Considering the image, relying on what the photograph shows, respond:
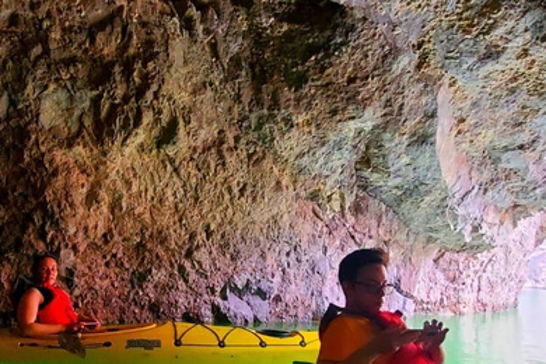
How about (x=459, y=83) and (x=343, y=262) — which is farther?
(x=459, y=83)

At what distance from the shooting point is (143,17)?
666 centimetres

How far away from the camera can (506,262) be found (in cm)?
1417

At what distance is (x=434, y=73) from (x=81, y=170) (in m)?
4.13

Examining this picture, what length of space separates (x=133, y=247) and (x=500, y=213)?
698 centimetres

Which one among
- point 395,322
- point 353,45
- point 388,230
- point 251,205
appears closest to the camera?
point 395,322

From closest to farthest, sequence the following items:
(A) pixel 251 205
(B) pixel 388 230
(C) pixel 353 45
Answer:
(C) pixel 353 45 → (A) pixel 251 205 → (B) pixel 388 230

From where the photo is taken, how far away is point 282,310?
8.30m

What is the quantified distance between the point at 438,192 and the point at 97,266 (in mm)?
4689

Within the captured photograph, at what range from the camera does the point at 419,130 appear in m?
7.21

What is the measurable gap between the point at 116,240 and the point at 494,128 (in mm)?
5134

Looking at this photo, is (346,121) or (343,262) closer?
(343,262)

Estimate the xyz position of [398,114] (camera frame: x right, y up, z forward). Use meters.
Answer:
(1.48, 0.79, 7.05)

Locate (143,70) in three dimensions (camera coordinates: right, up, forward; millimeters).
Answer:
(-1412, 1205, 6797)

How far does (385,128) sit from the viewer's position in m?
7.27

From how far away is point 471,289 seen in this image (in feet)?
42.1

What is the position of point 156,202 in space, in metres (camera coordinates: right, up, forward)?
(-1.43, -0.26, 7.42)

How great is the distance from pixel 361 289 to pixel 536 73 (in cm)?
523

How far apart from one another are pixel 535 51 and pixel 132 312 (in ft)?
18.0

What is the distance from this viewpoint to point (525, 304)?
18305mm

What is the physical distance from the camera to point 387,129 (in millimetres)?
7282

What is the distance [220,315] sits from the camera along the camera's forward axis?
778 centimetres
